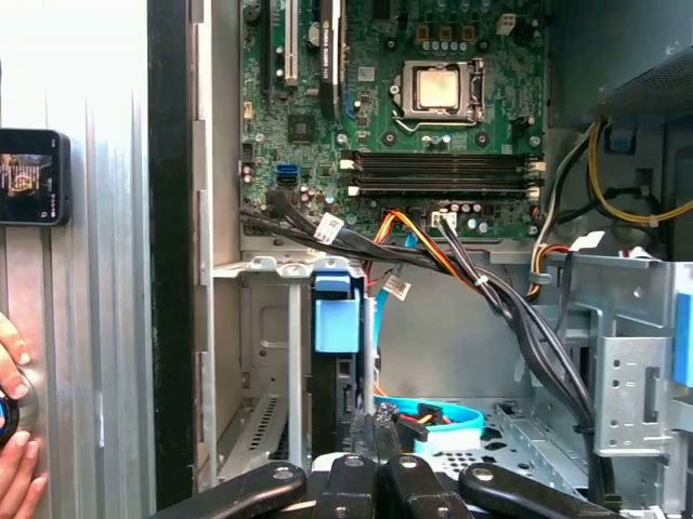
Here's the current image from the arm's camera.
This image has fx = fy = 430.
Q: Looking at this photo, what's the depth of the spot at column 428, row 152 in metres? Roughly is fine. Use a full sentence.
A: The distance between the lens and the spot at column 428, row 152 is 0.35 meters.
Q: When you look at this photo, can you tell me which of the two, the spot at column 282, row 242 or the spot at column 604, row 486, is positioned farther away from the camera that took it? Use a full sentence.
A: As for the spot at column 282, row 242 and the spot at column 604, row 486, the farther away is the spot at column 282, row 242.
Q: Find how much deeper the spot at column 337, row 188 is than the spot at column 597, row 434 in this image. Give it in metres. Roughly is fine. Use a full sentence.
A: Depth-wise, the spot at column 337, row 188 exceeds the spot at column 597, row 434 by 0.13 meters.
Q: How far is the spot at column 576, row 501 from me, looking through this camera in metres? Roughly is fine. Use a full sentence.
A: The spot at column 576, row 501 appears at a camera distance of 0.10 meters.
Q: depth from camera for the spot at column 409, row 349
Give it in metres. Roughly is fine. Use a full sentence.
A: The spot at column 409, row 349 sits 0.38 meters from the camera.
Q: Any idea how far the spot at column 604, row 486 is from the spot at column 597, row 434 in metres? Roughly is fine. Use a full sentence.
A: In the real scene, the spot at column 604, row 486 and the spot at column 597, row 434 are separated by 0.04 meters, point to point.
